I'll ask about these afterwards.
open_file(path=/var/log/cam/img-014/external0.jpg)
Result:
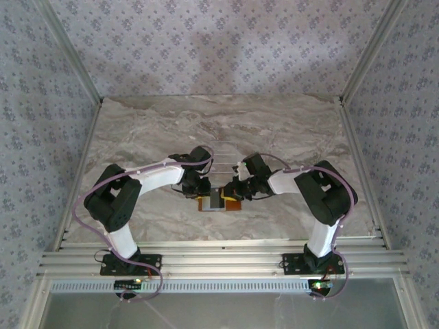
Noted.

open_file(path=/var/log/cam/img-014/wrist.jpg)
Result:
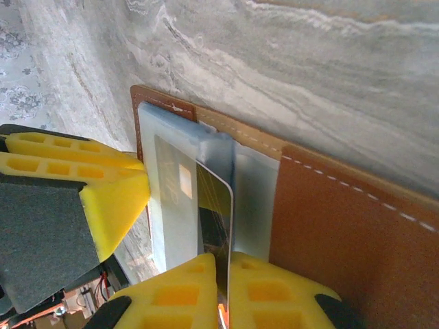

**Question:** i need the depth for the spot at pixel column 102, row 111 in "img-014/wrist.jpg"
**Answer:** roughly 0.210 meters

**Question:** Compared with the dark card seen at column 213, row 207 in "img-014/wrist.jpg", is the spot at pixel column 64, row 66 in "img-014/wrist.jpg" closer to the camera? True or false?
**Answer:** false

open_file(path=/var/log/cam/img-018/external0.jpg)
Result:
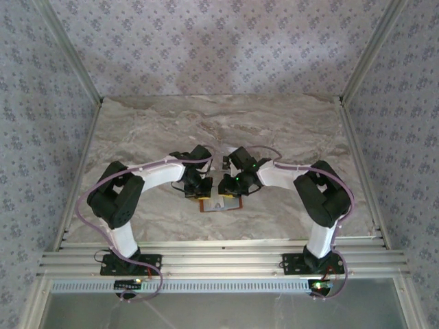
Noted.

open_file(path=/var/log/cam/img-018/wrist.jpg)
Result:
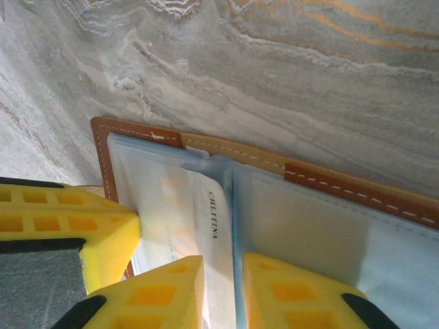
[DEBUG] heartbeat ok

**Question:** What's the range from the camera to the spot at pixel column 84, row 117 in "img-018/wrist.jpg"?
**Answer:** roughly 0.138 meters

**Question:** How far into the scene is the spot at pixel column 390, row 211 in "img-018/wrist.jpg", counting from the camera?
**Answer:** roughly 0.066 meters

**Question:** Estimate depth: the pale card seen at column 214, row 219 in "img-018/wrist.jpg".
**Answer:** roughly 0.092 meters

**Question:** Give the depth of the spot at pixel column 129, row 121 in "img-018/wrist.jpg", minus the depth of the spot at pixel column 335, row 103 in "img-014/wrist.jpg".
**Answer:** 0.058 meters

